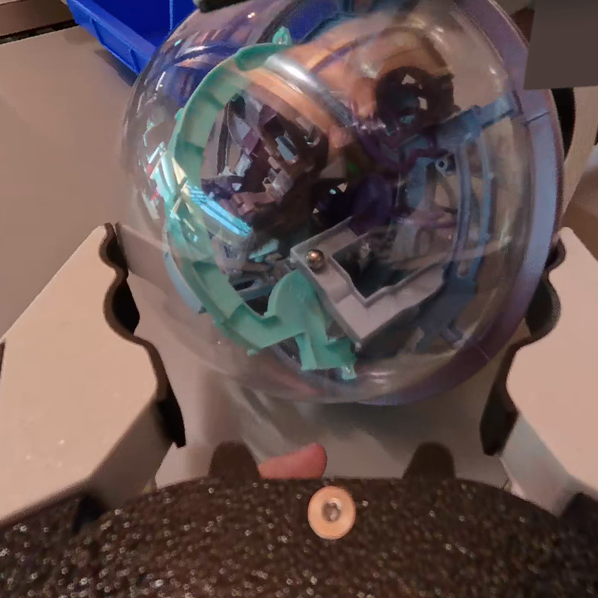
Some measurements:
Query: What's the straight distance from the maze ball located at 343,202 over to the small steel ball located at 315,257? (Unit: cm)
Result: 1.6 centimetres
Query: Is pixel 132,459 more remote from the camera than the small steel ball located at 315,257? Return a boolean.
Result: false
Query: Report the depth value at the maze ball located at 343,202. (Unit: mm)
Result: 99 millimetres
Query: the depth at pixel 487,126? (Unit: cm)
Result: 9.3 centimetres
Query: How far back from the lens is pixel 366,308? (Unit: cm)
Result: 10.4 centimetres
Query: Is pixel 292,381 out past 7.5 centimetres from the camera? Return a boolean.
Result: true
